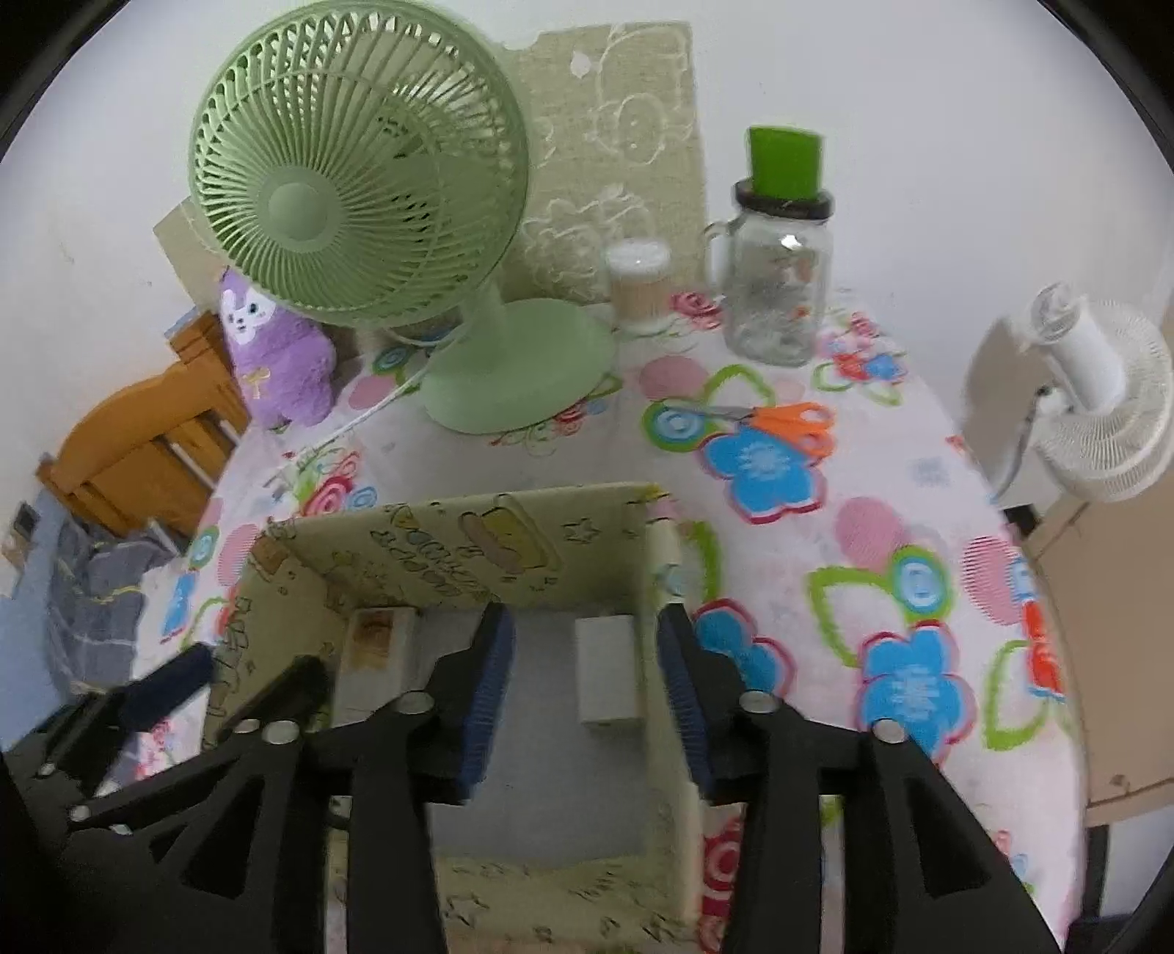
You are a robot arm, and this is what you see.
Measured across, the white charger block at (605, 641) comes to 0.025 metres.
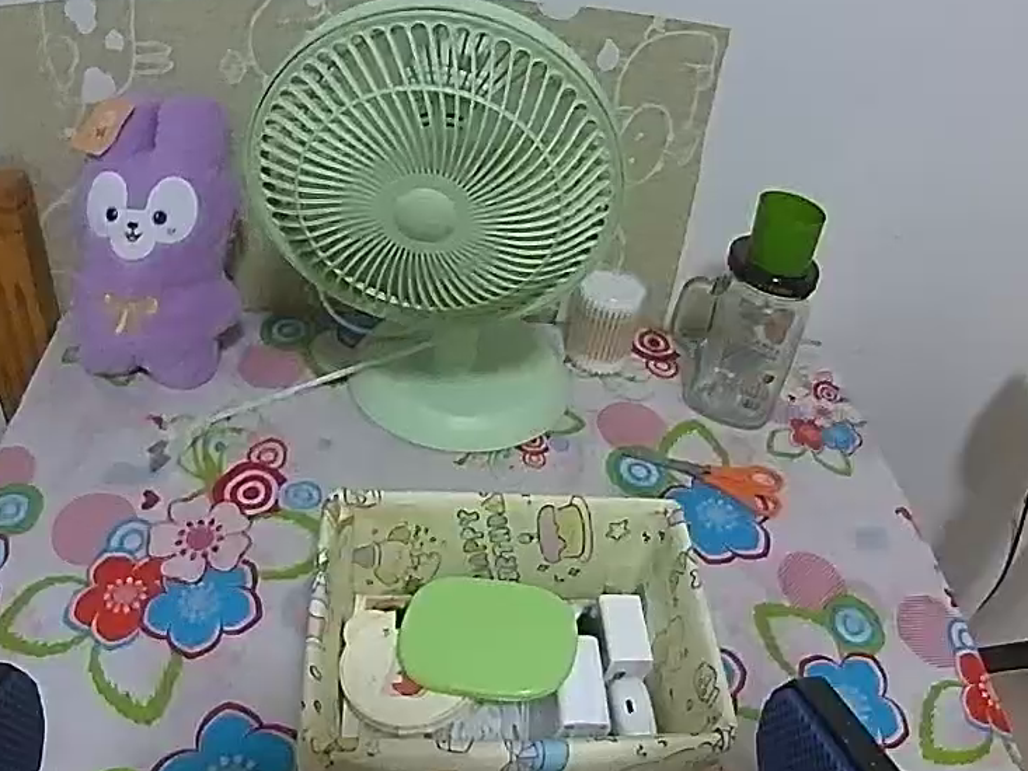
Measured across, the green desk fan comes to 0.213 metres.
